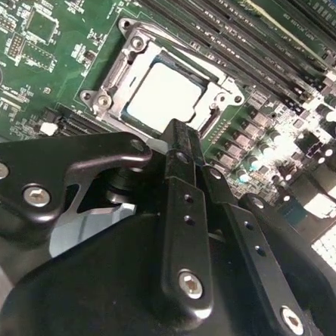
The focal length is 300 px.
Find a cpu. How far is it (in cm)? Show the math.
Location: (162, 94)
Opposite edges: (149, 126), (182, 75)
Span in pixels = sqrt((182 - 149)^2 + (126 - 75)^2) = 61 px
Physical span ≈ 4.4 cm
Distance from the camera = focal length * physical span / span in pixels = 300 * 4.4 / 61 = 21.6 cm
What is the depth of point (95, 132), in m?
0.23
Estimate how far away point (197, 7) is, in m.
0.19
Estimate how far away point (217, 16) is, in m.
0.19
